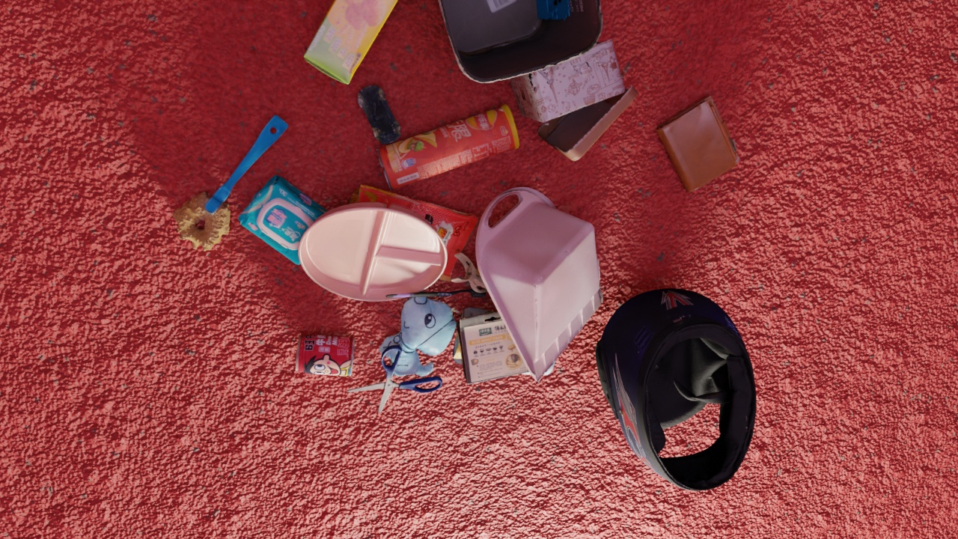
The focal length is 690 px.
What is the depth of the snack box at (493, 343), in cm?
117.0
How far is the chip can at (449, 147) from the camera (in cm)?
107.1
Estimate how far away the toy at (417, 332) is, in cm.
118.8
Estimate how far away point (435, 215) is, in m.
1.079
